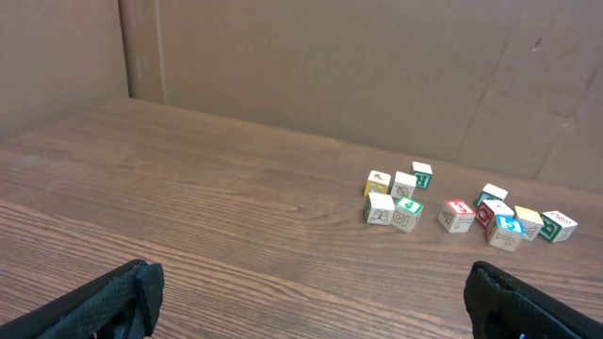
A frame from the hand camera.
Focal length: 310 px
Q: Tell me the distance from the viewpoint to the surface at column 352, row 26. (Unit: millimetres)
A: Approximately 543 mm.
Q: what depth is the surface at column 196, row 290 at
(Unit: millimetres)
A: About 282 mm from the camera.
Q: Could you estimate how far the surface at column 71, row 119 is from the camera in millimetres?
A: Looks like 559 mm.
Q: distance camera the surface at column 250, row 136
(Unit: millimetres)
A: Somewhere near 590 mm.
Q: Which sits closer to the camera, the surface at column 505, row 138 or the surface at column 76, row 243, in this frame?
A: Should be the surface at column 76, row 243.
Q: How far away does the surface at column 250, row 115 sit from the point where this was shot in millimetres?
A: I'd say 676 mm.
